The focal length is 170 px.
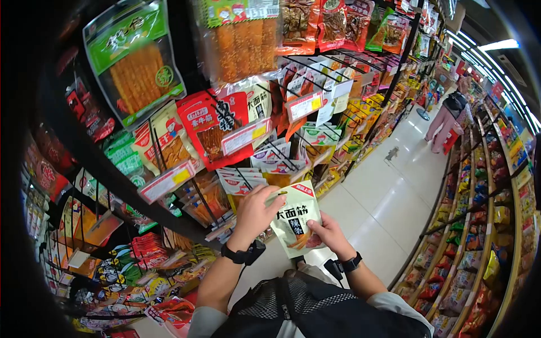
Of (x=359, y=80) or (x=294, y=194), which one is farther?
(x=359, y=80)

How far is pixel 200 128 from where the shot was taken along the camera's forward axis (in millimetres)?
421

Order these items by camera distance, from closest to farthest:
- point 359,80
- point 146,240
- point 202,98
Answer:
point 202,98 < point 146,240 < point 359,80

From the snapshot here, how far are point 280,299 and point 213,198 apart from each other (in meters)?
0.49

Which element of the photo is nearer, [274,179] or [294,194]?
[294,194]

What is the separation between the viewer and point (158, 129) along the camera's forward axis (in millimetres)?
353

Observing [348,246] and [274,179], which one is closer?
[348,246]

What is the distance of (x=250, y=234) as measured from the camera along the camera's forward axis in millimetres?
340

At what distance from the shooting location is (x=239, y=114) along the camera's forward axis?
1.479 ft

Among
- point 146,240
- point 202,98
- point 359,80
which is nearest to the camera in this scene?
point 202,98

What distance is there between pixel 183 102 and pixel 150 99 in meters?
0.16

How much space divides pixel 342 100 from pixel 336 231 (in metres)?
0.55

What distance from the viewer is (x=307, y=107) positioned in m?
0.34

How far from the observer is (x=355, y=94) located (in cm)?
82.2

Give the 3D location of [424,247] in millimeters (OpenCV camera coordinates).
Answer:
(1465, 808, 1227)

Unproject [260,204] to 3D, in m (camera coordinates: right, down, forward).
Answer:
(-0.049, 0.071, 0.355)

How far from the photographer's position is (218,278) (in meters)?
0.31

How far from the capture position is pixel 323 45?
0.44 meters

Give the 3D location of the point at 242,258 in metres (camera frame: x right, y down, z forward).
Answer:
(-0.094, 0.198, 0.344)

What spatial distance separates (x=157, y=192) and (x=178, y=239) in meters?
0.47

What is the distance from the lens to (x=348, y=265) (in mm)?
395

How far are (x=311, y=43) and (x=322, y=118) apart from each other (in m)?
0.31

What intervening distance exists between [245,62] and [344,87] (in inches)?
10.02
